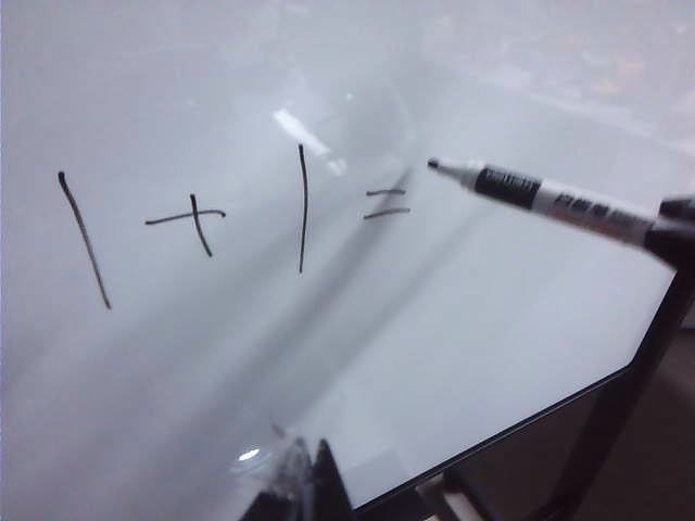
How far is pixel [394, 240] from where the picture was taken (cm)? Pixel [394, 240] is at a depth of 28.4 centimetres.
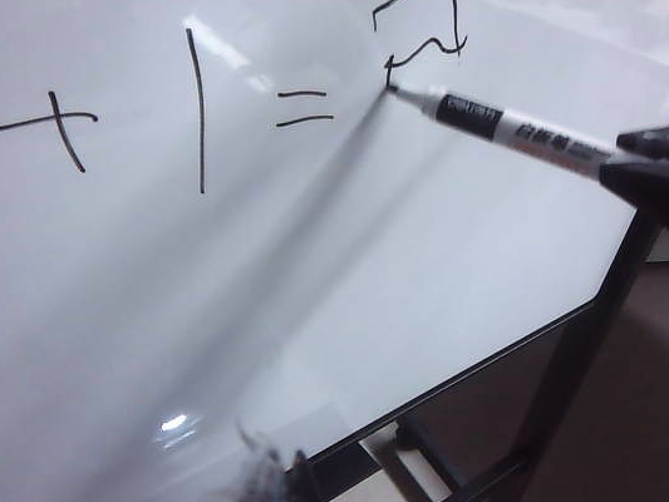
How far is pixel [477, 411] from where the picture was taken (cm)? Pixel [477, 411] is at a depth of 129.3 centimetres.
